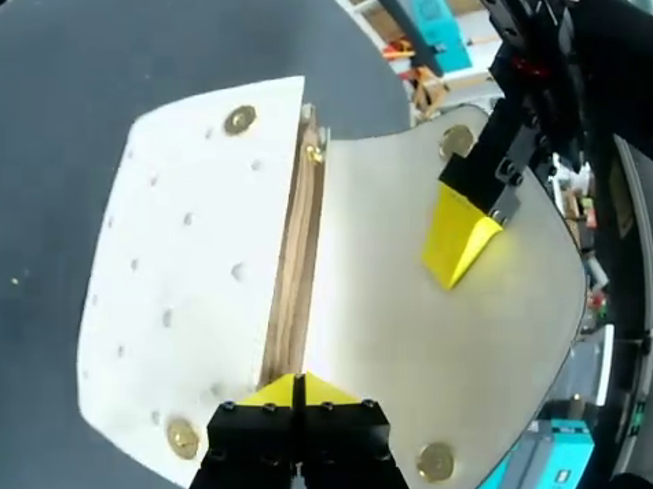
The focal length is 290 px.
Input: What depth would a depth sensor at the camera report for the point at [454, 84]?
(1) 45.2 cm (2) 281.7 cm (3) 83.2 cm (4) 153.1 cm
Output: 2
Input: From the camera, how far is the brass studs seen at [241, 120]?
(1) 24.2 cm (2) 14.1 cm (3) 8.2 cm
Output: 2
Input: From the camera, how far is the point at [120, 51]?
(1) 16.2 cm (2) 4.1 cm (3) 8.2 cm
Output: 1
Input: Is it the case that the point at [466, 128] lies farther from the camera than the point at [373, 54]?
(1) Yes (2) No
Output: 2
Input: Please verify whether the lens is less than 8 cm from the point at [233, 247].
(1) No (2) Yes
Output: 1
Input: Estimate how far from the lens the point at [483, 372] is.
(1) 10.4 cm (2) 19.4 cm
Output: 1
Input: Check: the point at [540, 357] nearer than 6 cm to camera?
(1) Yes (2) No
Output: 2
